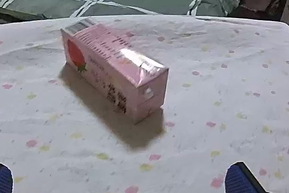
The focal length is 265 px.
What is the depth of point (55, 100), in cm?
26.0
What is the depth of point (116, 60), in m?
0.234
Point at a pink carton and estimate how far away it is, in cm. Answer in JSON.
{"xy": [116, 69], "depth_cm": 22.9}
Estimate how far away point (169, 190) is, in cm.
19.3
